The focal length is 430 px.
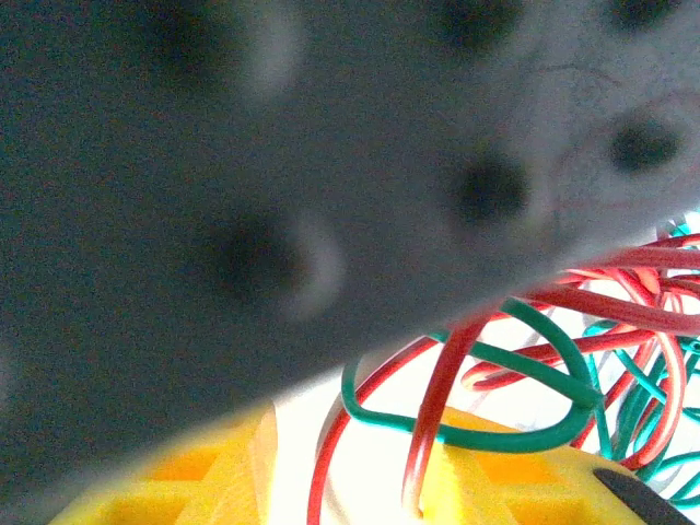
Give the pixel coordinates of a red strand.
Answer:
(432, 410)

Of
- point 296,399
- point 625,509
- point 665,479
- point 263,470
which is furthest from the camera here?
point 665,479

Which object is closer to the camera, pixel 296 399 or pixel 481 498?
pixel 481 498

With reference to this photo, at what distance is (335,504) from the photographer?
111 mm

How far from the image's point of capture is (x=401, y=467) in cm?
11.8

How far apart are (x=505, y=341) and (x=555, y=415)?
0.038 metres

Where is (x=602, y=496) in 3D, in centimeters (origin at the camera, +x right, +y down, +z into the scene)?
(3.5, 3.1, 5.8)

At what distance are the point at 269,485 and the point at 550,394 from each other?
0.100m

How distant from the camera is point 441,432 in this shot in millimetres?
75

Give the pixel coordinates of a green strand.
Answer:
(481, 438)

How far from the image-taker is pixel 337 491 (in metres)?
0.110

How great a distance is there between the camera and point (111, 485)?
0.196ft

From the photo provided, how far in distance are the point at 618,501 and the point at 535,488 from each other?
10 mm

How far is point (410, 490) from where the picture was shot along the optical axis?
0.257ft

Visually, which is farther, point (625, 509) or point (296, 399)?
point (296, 399)

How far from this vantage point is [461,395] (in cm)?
12.5

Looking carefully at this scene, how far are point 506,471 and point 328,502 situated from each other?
5.7 cm

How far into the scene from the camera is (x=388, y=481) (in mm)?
117

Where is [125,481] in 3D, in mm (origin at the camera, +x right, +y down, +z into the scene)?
(-31, 31, 61)
